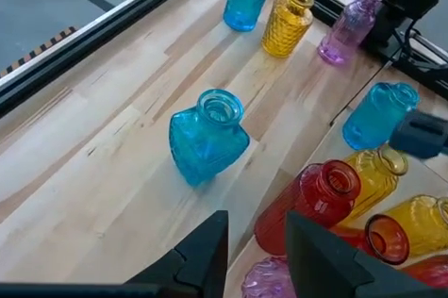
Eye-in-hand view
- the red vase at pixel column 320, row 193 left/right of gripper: right
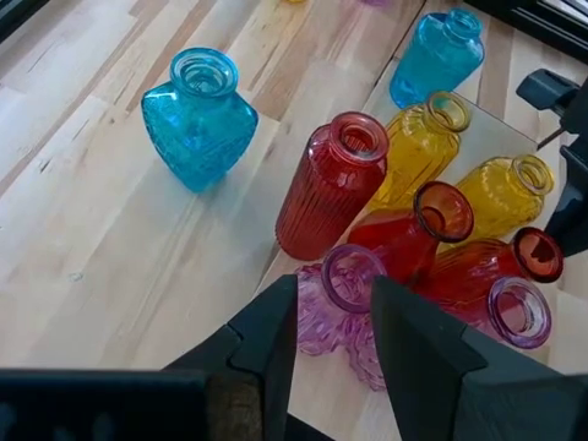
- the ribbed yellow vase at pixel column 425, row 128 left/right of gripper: right
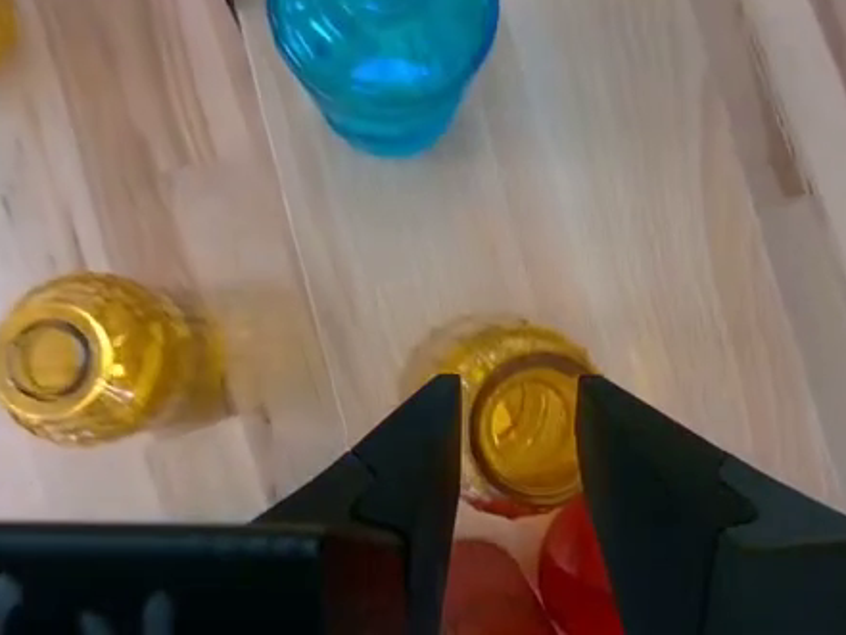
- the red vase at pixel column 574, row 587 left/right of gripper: right
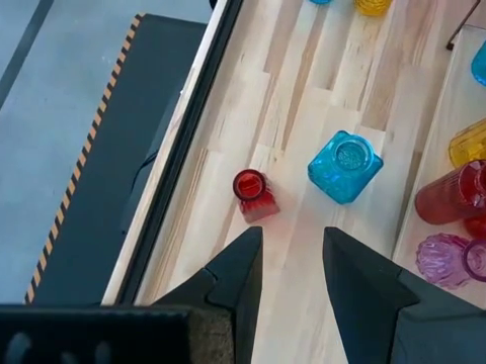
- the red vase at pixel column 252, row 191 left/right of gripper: left
